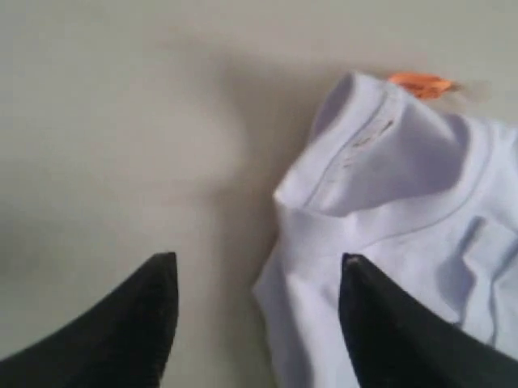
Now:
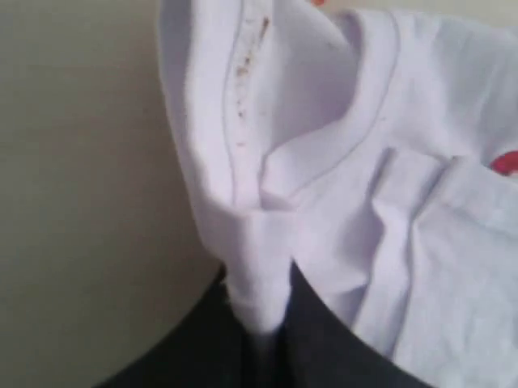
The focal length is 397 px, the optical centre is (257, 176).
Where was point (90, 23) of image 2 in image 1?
[269, 102]
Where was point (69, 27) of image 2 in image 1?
[255, 104]
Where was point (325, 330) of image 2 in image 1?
on the gripper
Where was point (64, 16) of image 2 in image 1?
[253, 95]
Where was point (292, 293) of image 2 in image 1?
on the gripper
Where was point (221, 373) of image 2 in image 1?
on the gripper
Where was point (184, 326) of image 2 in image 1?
on the gripper
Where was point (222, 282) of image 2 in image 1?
on the gripper
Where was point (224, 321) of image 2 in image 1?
on the gripper
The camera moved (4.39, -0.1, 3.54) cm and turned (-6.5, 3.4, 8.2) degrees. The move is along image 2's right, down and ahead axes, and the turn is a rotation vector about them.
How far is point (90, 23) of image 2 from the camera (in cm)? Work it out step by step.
Same point in image 1: (269, 102)
Lens distortion: small
With the camera's turn undone = (269, 102) rotated by (6.5, -3.4, -8.2) degrees = (231, 55)
Disparity in x = 231 − 90 = 141 px
Pixels from centre = 231 − 257 = -26 px
Depth = (focal length × move right − pixels from centre × move ahead) ÷ disparity = (397 × 4.39 − (-26) × 3.54) ÷ 141 = (1742.83 − (-92.04)) ÷ 141 = 1834.87 ÷ 141 = 13.0 cm
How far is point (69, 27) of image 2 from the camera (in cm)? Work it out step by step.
Same point in image 1: (255, 104)
Lens distortion: small
With the camera's turn undone = (255, 104) rotated by (6.5, -3.4, -8.2) degrees = (217, 59)
Disparity in x = 217 − 69 = 148 px
Pixels from centre = 217 − 257 = -40 px
Depth = (focal length × move right − pixels from centre × move ahead) ÷ disparity = (397 × 4.39 − (-40) × 3.54) ÷ 148 = (1742.83 − (-141.6)) ÷ 148 = 1884.43 ÷ 148 = 12.7 cm
